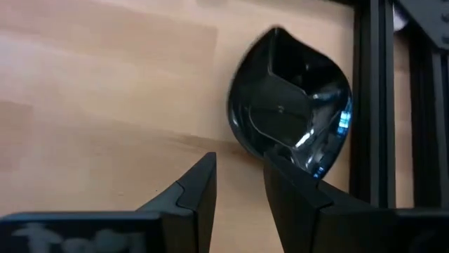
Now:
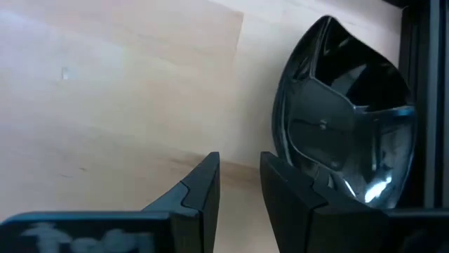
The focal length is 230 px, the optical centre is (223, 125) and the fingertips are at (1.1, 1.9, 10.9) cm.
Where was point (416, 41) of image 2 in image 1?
[359, 37]
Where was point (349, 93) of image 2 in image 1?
[301, 84]
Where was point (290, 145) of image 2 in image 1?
[252, 126]
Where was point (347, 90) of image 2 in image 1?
[300, 82]
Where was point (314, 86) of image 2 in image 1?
[271, 76]
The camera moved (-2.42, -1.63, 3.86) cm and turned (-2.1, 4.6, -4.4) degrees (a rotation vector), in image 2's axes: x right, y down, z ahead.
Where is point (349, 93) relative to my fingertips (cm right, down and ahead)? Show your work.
Match in image 1: (301, 84)
Lens distortion: small
Corrected for the turn = (301, 84) rotated by (2.1, -4.6, 4.4) degrees = (285, 82)
Disparity in x = 285 - 349 = -64 px
Pixels from centre = 285 - 223 = 62 px
Depth = (focal length * move right - pixels from centre * move ahead) / disparity = (230 * (-2.42) - 62 * 3.86) / (-64) = (-556.6 - 239.32) / (-64) = -795.92 / (-64) = 12.4 cm
Right of the camera = (x - centre x) * depth / focal length = (349 - 223) * 12.4 / 230 = 6.8 cm
Down from the camera = (y - centre y) * depth / focal length = (93 - 125) * 12.4 / 230 = -1.7 cm
From the fingertips = (right, down, depth) - fingertips = (6.8, -1.7, 12.4) - (1.1, 1.9, 10.9) = (5.7, -3.6, 1.5) cm
Would the fingertips close on that exact spot? no
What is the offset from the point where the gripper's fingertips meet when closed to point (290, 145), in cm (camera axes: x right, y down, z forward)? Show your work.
Match in image 1: (252, 126)
Lens distortion: small
Corrected for the turn = (252, 126) rotated by (2.1, -4.6, 4.4) degrees = (234, 119)
Disparity in x = 234 - 290 = -56 px
Pixels from centre = 234 - 223 = 11 px
Depth = (focal length * move right - pixels from centre * move ahead) / disparity = (230 * (-2.42) - 11 * 3.86) / (-56) = (-556.6 - 42.46) / (-56) = -599.06 / (-56) = 10.7 cm
Right of the camera = (x - centre x) * depth / focal length = (290 - 223) * 10.7 / 230 = 3.1 cm
Down from the camera = (y - centre y) * depth / focal length = (145 - 125) * 10.7 / 230 = 0.9 cm
From the fingertips = (right, down, depth) - fingertips = (3.1, 0.9, 10.7) - (1.1, 1.9, 10.9) = (2.0, -1.0, -0.2) cm
Would the fingertips close on that exact spot? maybe
